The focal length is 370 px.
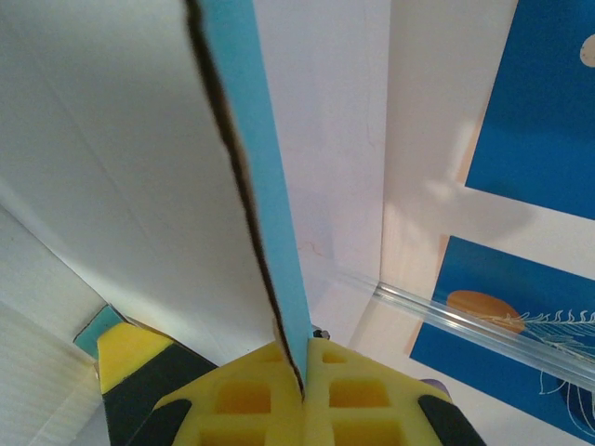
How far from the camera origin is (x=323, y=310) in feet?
1.845

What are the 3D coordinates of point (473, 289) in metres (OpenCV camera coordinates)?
(0.362, 0.138, 0.749)

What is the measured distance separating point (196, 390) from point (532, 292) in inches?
29.79

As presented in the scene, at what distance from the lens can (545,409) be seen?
725 mm

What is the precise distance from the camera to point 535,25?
14.97 inches

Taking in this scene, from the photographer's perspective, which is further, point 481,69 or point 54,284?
point 481,69

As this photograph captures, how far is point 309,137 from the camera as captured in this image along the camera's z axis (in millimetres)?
341

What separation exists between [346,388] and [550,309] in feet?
2.538

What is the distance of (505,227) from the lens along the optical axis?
1.942 feet

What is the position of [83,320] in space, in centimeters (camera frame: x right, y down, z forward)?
(-11.0, 5.0, 18.5)

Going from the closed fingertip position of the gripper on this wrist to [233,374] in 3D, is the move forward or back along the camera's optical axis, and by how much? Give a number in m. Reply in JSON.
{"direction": "back", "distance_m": 0.021}

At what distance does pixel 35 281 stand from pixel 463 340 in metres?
0.868

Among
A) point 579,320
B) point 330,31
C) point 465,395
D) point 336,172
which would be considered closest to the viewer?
point 330,31

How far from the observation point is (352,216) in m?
0.536

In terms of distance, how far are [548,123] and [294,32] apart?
0.356 m

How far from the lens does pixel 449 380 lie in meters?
0.781

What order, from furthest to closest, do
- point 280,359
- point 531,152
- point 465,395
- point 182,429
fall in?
1. point 465,395
2. point 531,152
3. point 280,359
4. point 182,429

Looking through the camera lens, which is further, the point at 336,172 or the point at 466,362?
the point at 466,362

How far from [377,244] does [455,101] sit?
13.40 inches

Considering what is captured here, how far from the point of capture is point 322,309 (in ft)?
1.805

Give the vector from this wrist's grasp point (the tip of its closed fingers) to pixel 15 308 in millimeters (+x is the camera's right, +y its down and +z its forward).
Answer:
(-121, 1, 60)

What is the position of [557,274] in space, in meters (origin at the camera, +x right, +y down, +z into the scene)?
(0.435, 0.087, 0.607)

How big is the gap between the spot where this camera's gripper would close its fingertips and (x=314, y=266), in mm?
369

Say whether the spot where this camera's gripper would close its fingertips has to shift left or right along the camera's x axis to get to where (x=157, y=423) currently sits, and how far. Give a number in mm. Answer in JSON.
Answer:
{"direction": "left", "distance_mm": 24}

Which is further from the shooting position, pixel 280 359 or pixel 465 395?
pixel 465 395

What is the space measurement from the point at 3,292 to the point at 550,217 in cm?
63.0

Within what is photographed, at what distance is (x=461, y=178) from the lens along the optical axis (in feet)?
1.864
